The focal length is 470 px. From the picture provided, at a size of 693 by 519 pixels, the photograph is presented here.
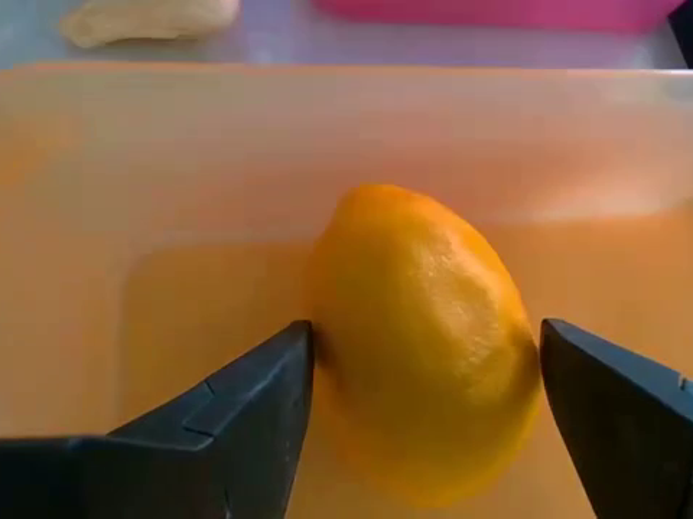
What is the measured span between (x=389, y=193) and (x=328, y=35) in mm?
94

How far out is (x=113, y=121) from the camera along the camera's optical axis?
10.8 centimetres

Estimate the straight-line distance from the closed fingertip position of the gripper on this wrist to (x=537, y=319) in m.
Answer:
0.056

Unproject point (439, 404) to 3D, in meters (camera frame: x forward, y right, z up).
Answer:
(0.093, 0.019, -0.029)

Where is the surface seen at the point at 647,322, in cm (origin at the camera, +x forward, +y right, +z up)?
(15.0, 10.3, -2.1)

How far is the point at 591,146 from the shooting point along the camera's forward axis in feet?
0.445

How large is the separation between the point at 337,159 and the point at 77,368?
88mm

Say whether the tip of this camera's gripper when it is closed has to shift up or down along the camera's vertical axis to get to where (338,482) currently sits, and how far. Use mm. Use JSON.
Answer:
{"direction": "down", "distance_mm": 41}

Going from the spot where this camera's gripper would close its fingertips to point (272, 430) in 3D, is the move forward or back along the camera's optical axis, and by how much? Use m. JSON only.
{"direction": "back", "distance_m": 0.030}

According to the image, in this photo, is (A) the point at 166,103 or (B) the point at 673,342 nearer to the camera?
(A) the point at 166,103

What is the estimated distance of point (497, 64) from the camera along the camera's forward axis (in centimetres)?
18.0

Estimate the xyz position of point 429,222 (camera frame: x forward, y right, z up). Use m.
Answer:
(0.105, 0.019, 0.008)

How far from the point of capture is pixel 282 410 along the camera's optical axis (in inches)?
3.23

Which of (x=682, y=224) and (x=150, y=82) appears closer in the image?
(x=150, y=82)

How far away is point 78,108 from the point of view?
0.340 ft

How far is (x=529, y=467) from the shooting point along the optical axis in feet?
0.434

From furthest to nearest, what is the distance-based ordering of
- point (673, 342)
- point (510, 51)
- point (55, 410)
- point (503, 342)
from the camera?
point (510, 51) → point (673, 342) → point (55, 410) → point (503, 342)

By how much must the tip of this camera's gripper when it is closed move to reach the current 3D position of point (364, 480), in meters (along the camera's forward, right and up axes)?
(0.019, -0.016, -0.041)

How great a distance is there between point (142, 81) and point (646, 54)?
203 millimetres

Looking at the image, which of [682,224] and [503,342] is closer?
[503,342]

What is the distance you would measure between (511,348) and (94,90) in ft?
0.334

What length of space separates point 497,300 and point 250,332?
71 millimetres

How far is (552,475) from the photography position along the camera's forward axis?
0.434ft

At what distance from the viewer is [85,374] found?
0.426 ft

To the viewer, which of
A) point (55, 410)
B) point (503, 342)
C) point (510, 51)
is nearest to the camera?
point (503, 342)

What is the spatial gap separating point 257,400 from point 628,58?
21.0cm

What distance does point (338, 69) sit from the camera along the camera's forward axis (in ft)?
0.335
